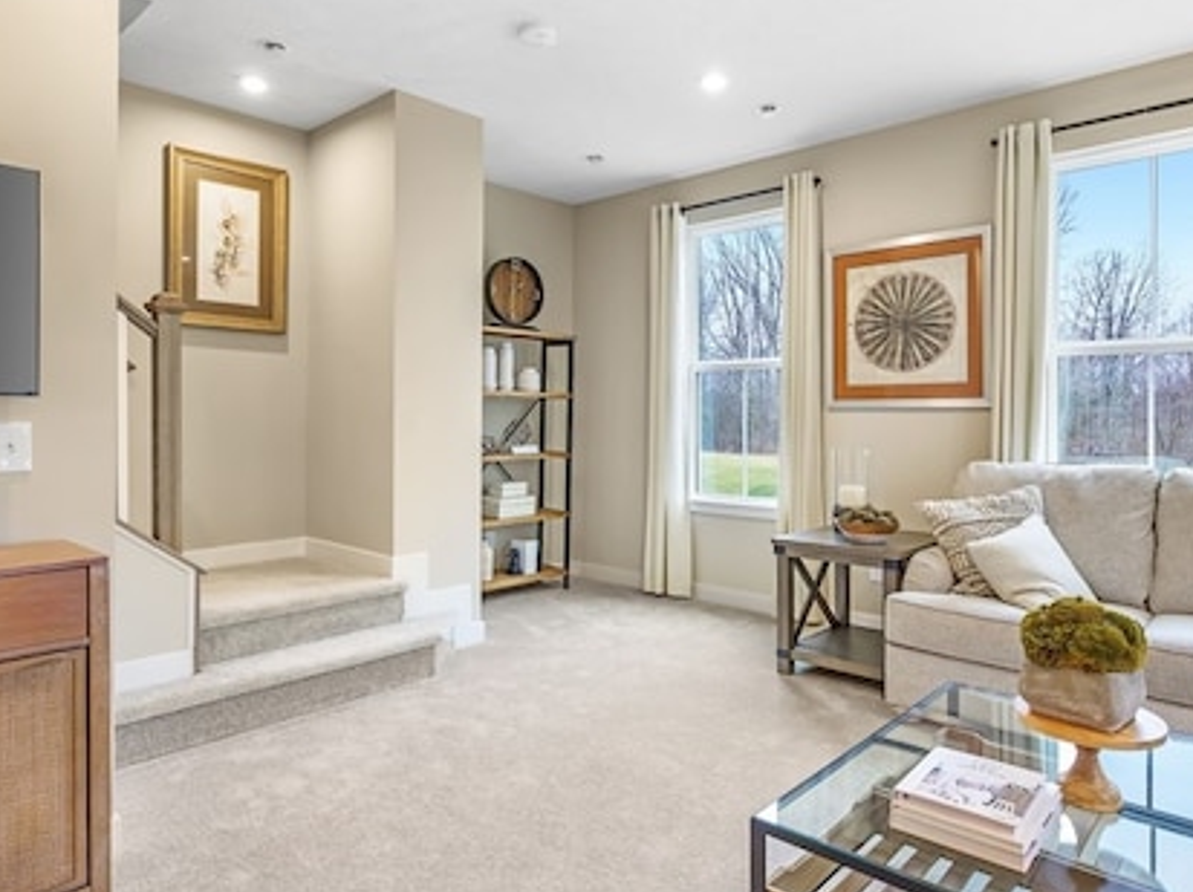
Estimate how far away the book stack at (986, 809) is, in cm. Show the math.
Edge pixels: (893, 786), (1056, 840)
Physical span ≈ 32.4 cm
Span in the image = √((1056 - 893)² + (840 - 786)²) = 172 px
Focal length ≈ 810 px
Distance from the camera = focal length × physical span / span in the image = 810 × 32.4 / 172 = 152.6 cm
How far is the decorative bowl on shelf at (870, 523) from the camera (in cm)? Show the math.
Edge pixels: (833, 523), (898, 524)
Physical span ≈ 31.2 cm
Span in the image = √((898 - 833)² + (524 - 523)²) = 65 px
Distance from the camera = focal length × physical span / span in the image = 810 × 31.2 / 65 = 388.8 cm
